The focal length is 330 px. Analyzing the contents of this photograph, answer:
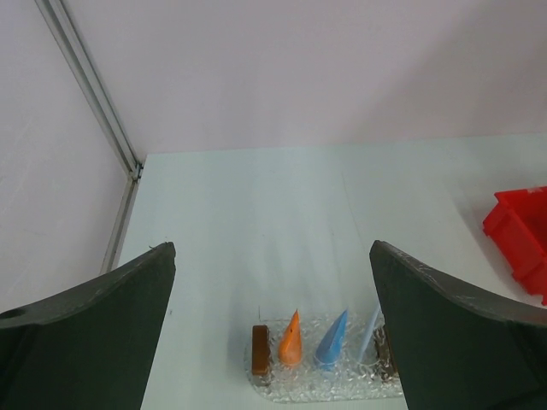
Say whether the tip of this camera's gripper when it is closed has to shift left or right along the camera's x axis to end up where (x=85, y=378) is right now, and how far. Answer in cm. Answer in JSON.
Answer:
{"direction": "left", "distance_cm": 4.4}

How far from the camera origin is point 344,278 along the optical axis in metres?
0.552

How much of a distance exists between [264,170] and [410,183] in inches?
11.95

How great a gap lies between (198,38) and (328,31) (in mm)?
222

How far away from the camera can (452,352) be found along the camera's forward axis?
8.2cm

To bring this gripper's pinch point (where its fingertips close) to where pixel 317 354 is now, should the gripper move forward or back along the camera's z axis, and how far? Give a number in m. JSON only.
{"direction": "forward", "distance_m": 0.283}

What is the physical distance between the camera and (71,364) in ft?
0.244

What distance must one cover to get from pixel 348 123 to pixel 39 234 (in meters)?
0.590

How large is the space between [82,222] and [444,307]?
600mm

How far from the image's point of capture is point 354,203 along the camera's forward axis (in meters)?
0.651

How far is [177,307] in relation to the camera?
525 millimetres

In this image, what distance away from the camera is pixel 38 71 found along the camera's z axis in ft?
1.556

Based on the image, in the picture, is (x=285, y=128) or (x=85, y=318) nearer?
(x=85, y=318)

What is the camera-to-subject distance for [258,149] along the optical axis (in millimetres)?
755

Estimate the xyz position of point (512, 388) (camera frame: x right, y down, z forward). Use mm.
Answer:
(45, 35, 64)

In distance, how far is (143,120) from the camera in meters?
0.679

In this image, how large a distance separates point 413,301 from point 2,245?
0.471 meters

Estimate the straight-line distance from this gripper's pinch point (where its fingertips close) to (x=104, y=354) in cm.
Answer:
7.8

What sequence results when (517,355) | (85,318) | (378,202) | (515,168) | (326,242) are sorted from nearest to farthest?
(517,355), (85,318), (326,242), (378,202), (515,168)

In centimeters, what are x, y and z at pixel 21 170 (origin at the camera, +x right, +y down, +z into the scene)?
(-33.3, -4.9, 43.2)

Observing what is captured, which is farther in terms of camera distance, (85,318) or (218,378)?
(218,378)

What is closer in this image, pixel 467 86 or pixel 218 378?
pixel 218 378

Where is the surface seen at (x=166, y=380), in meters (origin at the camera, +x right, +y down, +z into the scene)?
(-0.153, 0.240, 0.459)

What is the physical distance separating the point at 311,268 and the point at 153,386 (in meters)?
0.291

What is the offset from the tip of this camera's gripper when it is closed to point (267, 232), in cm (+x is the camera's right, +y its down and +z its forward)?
(-1.4, 2.8, 46.2)

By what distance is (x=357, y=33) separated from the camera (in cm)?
57.3

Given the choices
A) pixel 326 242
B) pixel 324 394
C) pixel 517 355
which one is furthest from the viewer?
pixel 326 242
